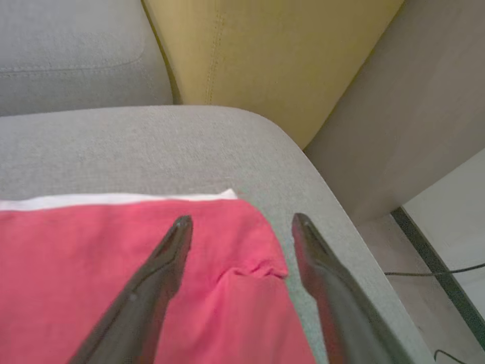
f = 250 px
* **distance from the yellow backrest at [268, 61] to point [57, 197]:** 31.0 cm
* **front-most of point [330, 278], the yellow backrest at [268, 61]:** Point [330, 278]
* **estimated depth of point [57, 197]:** 16.9 cm
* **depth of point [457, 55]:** 34.8 cm
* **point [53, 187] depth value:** 17.3 cm
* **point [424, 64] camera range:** 38.8 cm
